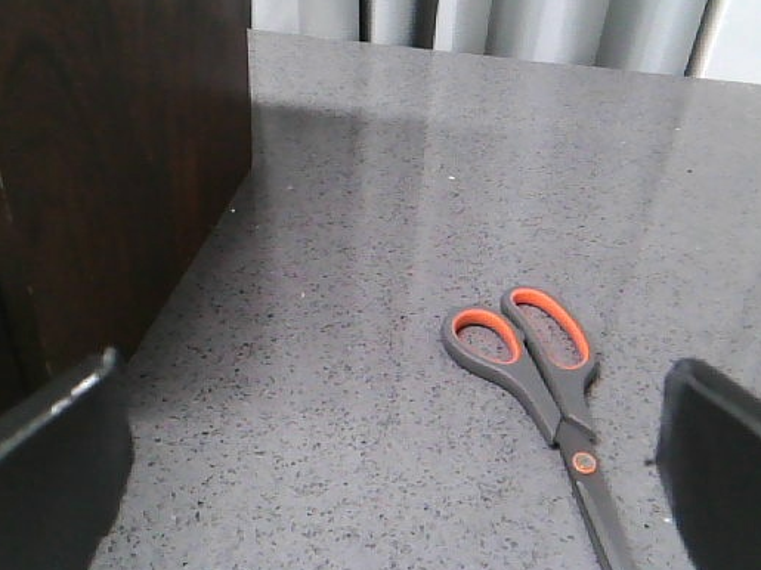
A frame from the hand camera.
(1) How much left-right adjustment before the fingers are lined up with the scissors at (550,386) in m? Answer in JSON. Count right as positive.
Solution: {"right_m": 0.074}
(2) Depth reading at the scissors at (550,386) in m? Answer in JSON.
Solution: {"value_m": 0.359}
